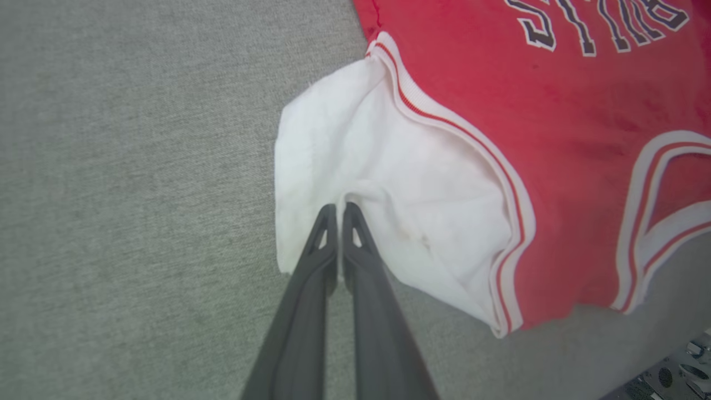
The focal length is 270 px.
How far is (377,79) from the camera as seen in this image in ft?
0.457

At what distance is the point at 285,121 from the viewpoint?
0.133 meters

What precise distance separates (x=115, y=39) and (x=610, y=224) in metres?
0.278

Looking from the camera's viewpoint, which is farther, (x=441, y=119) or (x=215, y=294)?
(x=441, y=119)

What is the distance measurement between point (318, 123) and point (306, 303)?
0.288 ft

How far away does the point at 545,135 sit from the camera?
5.75 inches

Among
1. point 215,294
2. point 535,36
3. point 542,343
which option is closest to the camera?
point 215,294

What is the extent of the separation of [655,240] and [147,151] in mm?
273

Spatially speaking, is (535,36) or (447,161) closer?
(447,161)

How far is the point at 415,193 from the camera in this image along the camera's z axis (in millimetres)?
131

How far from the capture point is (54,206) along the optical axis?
11.3 centimetres

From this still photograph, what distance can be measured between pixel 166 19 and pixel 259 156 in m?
0.097

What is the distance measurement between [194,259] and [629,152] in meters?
0.235

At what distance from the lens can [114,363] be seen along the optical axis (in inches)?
4.11

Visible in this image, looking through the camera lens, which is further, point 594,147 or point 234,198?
point 594,147

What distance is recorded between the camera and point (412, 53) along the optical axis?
5.83 inches

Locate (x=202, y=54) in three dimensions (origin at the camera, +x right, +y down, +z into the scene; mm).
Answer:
(-80, -71, 139)

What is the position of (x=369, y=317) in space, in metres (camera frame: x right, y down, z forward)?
(0.003, 0.029, 0.062)

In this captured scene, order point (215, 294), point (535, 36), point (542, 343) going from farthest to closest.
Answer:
point (535, 36), point (542, 343), point (215, 294)

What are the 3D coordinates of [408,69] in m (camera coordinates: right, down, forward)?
(0.028, -0.064, 0.145)

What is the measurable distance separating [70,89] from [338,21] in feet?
0.467

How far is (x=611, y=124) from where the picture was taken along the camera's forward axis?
0.156m

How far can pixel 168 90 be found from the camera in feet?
0.433
